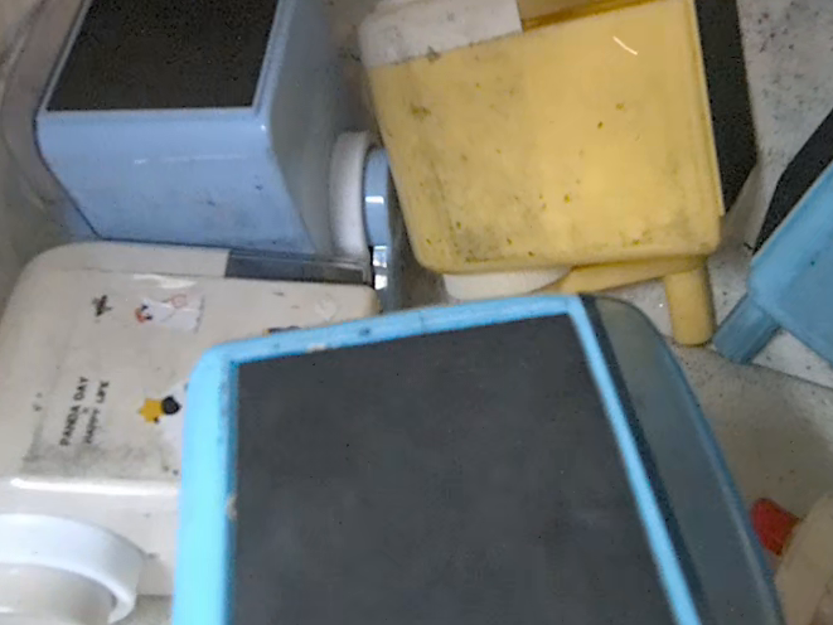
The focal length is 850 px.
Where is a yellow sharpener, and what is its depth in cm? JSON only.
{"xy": [560, 85], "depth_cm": 17.2}
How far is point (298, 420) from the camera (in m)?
0.085
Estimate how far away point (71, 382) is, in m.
0.160
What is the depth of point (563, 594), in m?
0.075
